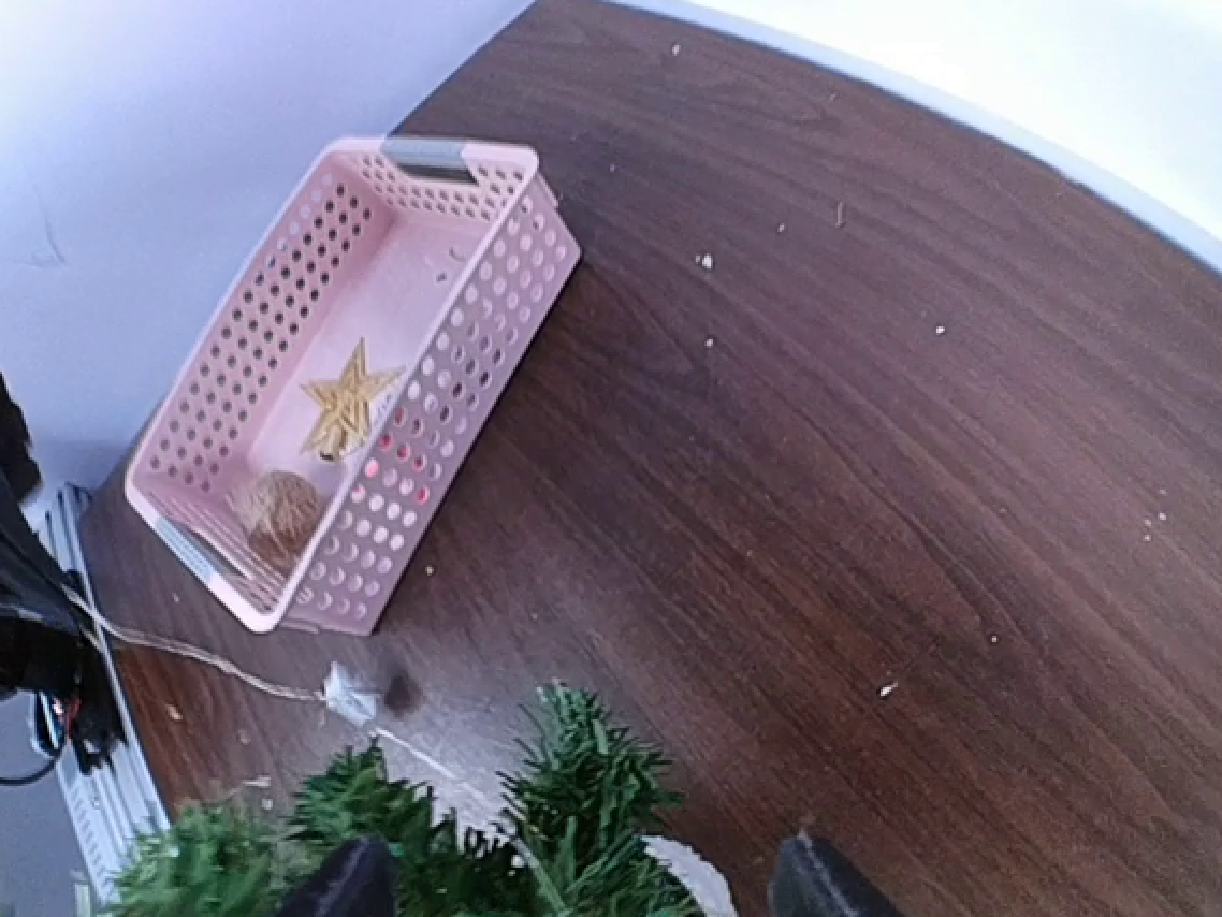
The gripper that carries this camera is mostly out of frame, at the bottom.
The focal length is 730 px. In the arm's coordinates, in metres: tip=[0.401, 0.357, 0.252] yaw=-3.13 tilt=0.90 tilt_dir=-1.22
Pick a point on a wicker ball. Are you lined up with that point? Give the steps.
Wicker ball: pixel (275, 507)
Where the gripper would land if lowered vertically: (793, 816)
Gap right in the picture ≈ -0.275 m
Gap up in the picture ≈ 0.176 m
Picture right, in the arm's axes = (cos(yaw), sin(yaw)) = (cos(-3.13), sin(-3.13)) = (-1.000, -0.012)
Picture up, in the arm's axes = (-sin(yaw), cos(yaw)) = (0.012, -1.000)
Move = gap right · picture right + gap up · picture up = -0.275 · (-1.000, -0.012) + 0.176 · (0.012, -1.000) = (0.277, -0.173) m
Target = tip + move = (0.401, 0.357) + (0.277, -0.173) = (0.678, 0.184) m
Length of the move = √(0.277² + (-0.173)²) = 0.327 m
Lined up (within 0.02 m)? 0.327 ≥ 0.02, so no
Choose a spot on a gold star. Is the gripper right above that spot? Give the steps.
Gold star: pixel (342, 424)
Where the gripper would land if lowered vertically: (793, 816)
Gap right in the picture ≈ -0.264 m
Gap up in the picture ≈ 0.250 m
Picture right, in the arm's axes = (cos(yaw), sin(yaw)) = (cos(-3.13), sin(-3.13)) = (-1.000, -0.012)
Picture up, in the arm's axes = (-sin(yaw), cos(yaw)) = (0.012, -1.000)
Move = gap right · picture right + gap up · picture up = -0.264 · (-1.000, -0.012) + 0.250 · (0.012, -1.000) = (0.267, -0.247) m
Target = tip + move = (0.401, 0.357) + (0.267, -0.247) = (0.668, 0.110) m
Length of the move = √(0.267² + (-0.247)²) = 0.364 m
Lined up (within 0.02 m)? 0.364 ≥ 0.02, so no
